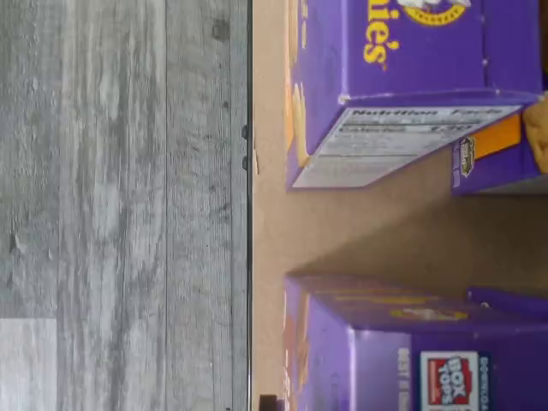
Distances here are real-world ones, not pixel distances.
Straight-line distance, point [511, 342] to point [101, 333]: 0.32 m.
Measured from the camera, point [259, 211] is 0.31 m away.
The estimated depth of point [511, 342] from the camera is 0.11 m.
The estimated depth of point [101, 333] from the camera is 0.37 m.
Between point [103, 169] and point [278, 77], the more distant from the lens is point [103, 169].
The range from the camera to point [324, 381] is 0.14 m.
The camera's distance to point [17, 79] comes out to 0.38 m.
